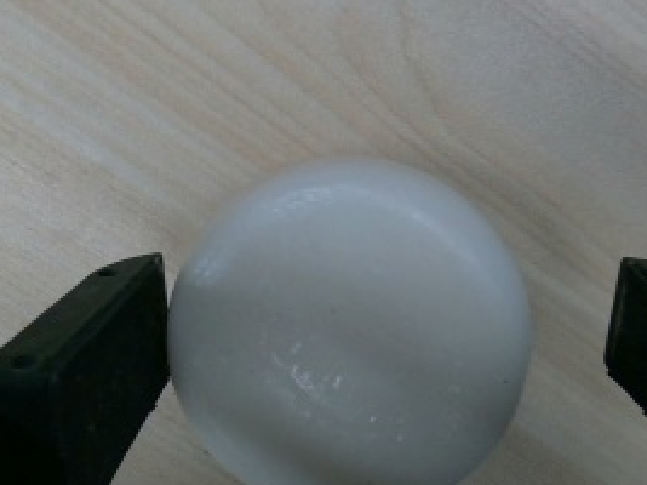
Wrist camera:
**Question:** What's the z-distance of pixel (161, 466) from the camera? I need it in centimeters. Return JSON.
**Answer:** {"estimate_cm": 13.5}

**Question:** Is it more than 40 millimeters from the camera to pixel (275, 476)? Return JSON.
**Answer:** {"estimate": true}

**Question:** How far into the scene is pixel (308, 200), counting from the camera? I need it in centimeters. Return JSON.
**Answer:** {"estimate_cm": 8.8}

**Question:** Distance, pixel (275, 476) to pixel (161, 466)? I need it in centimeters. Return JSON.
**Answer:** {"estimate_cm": 5.2}

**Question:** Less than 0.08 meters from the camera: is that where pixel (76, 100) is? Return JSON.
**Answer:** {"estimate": false}

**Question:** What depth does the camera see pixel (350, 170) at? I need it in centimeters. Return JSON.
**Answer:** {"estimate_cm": 8.8}

